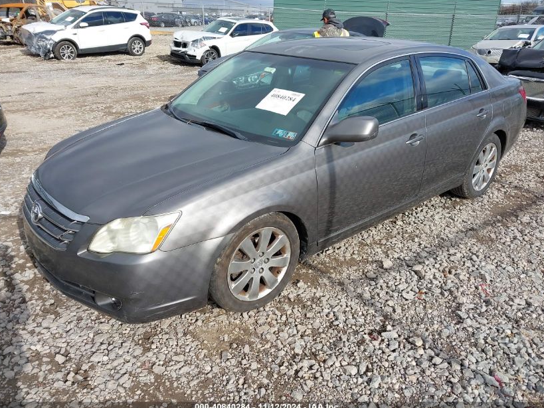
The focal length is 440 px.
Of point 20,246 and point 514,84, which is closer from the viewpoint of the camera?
point 20,246

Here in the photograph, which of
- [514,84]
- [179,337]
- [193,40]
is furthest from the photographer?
[193,40]

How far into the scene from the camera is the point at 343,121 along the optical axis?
2971mm

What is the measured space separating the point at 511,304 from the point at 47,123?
744 centimetres

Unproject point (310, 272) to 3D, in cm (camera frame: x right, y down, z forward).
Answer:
(31, 55, 350)

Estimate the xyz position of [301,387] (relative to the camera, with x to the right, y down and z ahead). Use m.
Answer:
(0.16, 1.03, 2.46)

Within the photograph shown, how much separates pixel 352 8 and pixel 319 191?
71.1ft

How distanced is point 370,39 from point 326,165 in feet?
5.73

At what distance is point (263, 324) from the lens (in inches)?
116

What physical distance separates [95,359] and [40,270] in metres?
0.73

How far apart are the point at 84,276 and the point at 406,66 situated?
2935mm

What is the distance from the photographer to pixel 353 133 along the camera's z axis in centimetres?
290

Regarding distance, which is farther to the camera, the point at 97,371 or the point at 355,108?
the point at 355,108

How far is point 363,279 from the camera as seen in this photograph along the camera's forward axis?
3.44 m

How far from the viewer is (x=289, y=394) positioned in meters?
2.42

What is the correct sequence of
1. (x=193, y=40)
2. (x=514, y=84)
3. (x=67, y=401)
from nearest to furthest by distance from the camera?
(x=67, y=401) → (x=514, y=84) → (x=193, y=40)

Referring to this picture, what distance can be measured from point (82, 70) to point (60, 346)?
12.1 meters

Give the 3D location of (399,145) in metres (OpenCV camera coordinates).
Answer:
(1.02, -0.47, 3.50)

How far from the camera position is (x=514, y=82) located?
489 centimetres

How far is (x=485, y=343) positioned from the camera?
2.80 meters

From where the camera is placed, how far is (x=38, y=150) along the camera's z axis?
6.13m

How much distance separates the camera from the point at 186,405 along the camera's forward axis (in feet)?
7.69

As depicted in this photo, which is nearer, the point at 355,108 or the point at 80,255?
the point at 80,255
